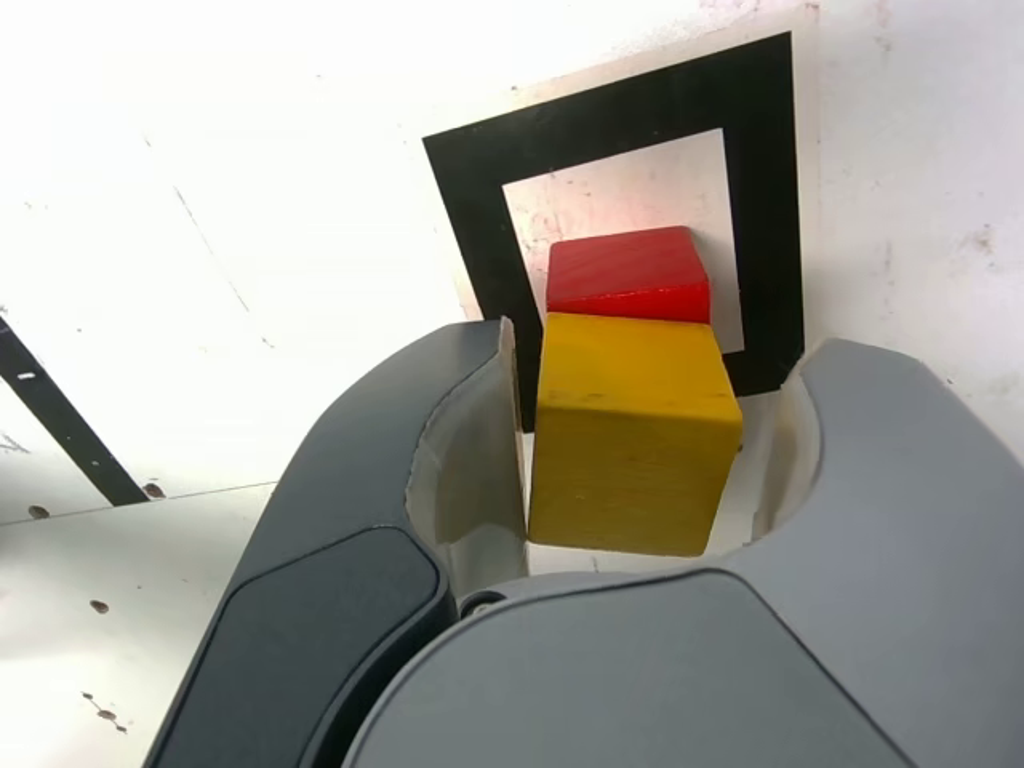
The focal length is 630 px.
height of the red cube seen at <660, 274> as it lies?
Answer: approx. 0.042 meters
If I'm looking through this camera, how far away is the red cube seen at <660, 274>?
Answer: approx. 0.155 meters
